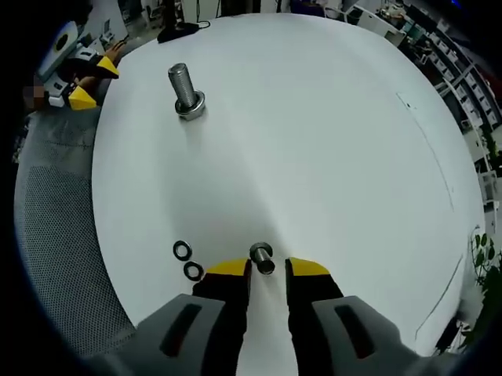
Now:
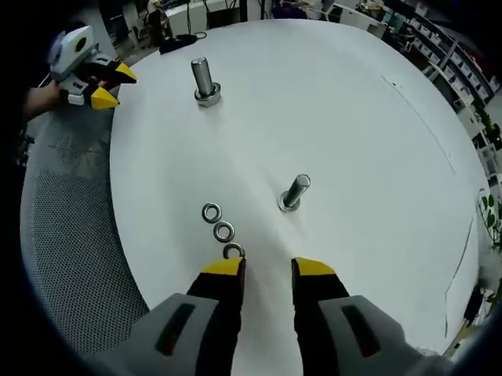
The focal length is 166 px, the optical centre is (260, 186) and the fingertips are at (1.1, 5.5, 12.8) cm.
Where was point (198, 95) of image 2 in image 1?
[179, 107]
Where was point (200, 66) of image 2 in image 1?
[179, 74]
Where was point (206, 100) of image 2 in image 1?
[187, 114]
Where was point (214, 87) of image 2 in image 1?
[198, 97]
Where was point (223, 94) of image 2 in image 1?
[208, 104]
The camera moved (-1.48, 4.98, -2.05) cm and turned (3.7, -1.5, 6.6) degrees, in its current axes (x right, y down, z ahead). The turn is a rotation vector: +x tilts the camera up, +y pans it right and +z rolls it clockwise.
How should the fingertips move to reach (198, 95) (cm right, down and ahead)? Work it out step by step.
Match in image 1: (179, 107)
Lens distortion: too large to triangulate
Depth: about 18.2 cm
Right of the camera: about -8.0 cm
Down from the camera: about -11.9 cm
Offset = (right, down, depth) - fingertips = (-8.0, -11.9, 18.2) - (1.1, 5.5, 12.8) = (-9.1, -17.4, 5.4) cm
Between the fingers? no
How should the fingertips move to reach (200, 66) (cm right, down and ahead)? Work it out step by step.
Match in image 1: (179, 74)
Lens distortion: too large to triangulate
Depth: about 13.9 cm
Right of the camera: about -6.7 cm
Down from the camera: about -13.4 cm
Offset = (right, down, depth) - fingertips = (-6.7, -13.4, 13.9) - (1.1, 5.5, 12.8) = (-7.8, -18.9, 1.1) cm
Between the fingers? no
